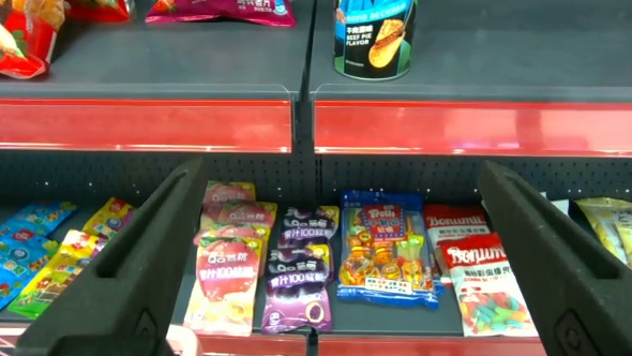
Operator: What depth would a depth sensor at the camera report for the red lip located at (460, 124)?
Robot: 25.2 cm
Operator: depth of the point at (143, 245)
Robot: 8.3 cm
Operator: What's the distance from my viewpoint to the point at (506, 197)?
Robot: 10.6 cm
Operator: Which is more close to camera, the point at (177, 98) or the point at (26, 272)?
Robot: the point at (177, 98)
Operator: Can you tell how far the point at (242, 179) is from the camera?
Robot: 70.7 cm
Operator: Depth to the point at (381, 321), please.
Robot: 54.0 cm
